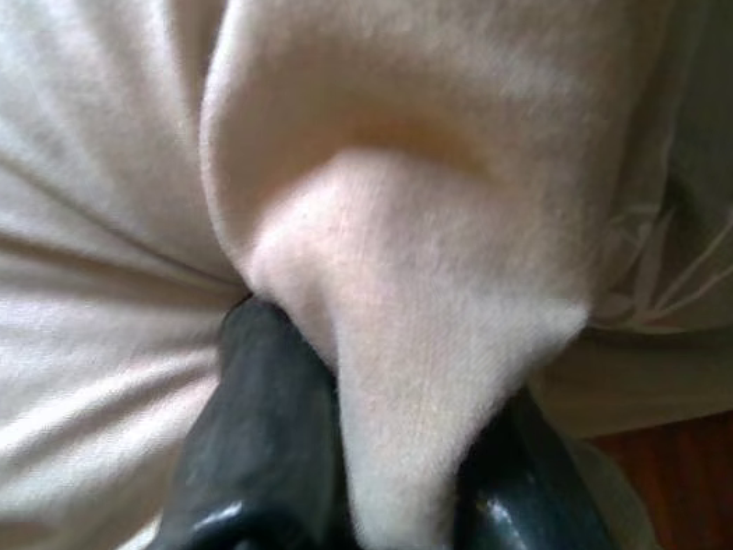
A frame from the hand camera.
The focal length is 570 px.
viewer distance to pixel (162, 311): 9.1 cm.
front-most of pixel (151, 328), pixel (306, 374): Pixel (306, 374).
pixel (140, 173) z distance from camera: 7.5 cm.
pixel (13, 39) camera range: 7.0 cm.
